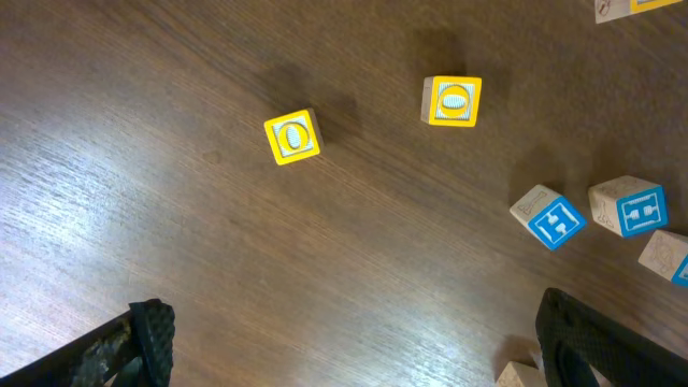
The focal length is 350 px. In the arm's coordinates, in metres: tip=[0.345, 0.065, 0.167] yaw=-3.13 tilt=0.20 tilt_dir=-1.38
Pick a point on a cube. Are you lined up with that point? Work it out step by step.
Cube: at (548, 215)
Going straight down, the gripper lands at: (351, 178)
Error right in the image ≈ 0.136 m
Error up in the image ≈ -0.018 m
Image right, in the arm's axes = (cos(yaw), sin(yaw)) = (cos(-3.13), sin(-3.13)) = (-1.000, -0.012)
Image up, in the arm's axes = (-sin(yaw), cos(yaw)) = (0.012, -1.000)
Move = error right × image right + error up × image up = 0.136 × (-1.000, -0.012) + (-0.018) × (0.012, -1.000) = (-0.136, 0.016) m
Target = tip + move = (0.345, 0.065) + (-0.136, 0.016) = (0.209, 0.081) m
Length of the move = √((-0.136)² + 0.016²) = 0.137 m
Lined up (within 0.02 m)? 0.137 ≥ 0.02, so no
